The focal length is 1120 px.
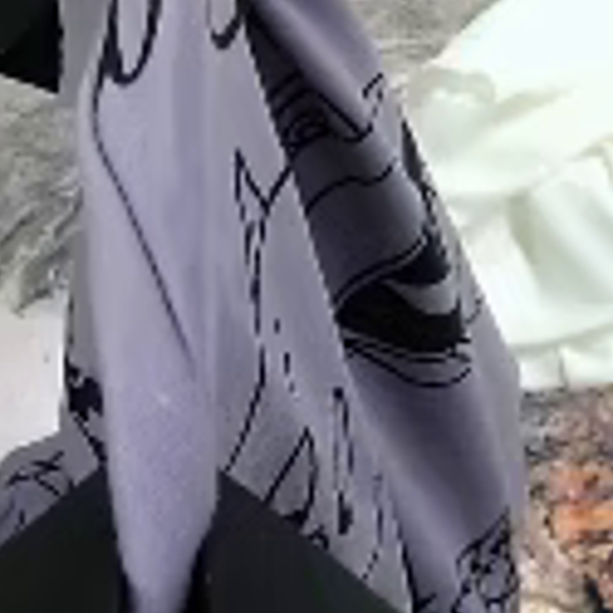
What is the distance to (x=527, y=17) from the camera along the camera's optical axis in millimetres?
624

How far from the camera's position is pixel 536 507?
0.56 meters

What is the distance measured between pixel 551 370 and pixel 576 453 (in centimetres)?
4.3

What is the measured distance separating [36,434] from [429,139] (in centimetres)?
25.8

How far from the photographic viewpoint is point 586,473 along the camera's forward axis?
0.57 meters

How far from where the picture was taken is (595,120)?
0.59 m

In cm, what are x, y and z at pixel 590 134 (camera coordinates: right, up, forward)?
(14.0, 8.5, 59.2)

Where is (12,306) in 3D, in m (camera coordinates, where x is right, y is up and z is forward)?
(-0.172, 0.001, 0.644)

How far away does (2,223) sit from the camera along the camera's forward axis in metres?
0.69

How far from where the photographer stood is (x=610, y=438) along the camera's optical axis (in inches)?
22.79

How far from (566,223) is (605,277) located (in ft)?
0.11

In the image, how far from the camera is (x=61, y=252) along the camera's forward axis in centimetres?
66.9

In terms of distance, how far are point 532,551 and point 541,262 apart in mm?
146

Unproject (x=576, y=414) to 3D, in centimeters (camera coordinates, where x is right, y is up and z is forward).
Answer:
(13.4, -5.5, 58.7)

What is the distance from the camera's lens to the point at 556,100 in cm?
60.0

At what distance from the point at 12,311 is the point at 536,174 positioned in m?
0.30

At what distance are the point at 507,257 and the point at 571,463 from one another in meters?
0.11

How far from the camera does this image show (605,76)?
0.60m
